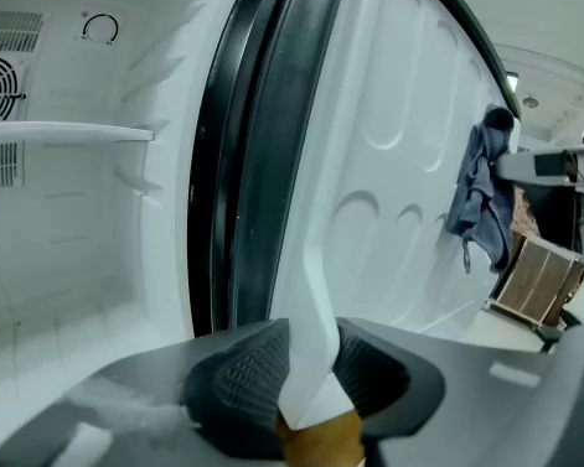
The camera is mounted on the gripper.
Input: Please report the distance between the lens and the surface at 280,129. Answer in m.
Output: 0.076m from the camera.
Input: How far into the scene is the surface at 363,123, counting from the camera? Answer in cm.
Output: It's 9.3cm away.
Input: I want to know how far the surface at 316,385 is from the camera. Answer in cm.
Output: It's about 9.6cm away.
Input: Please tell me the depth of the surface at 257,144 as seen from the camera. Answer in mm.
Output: 77mm.
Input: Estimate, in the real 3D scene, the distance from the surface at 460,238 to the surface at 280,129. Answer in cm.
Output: About 24.1cm apart.
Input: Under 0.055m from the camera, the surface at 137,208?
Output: no
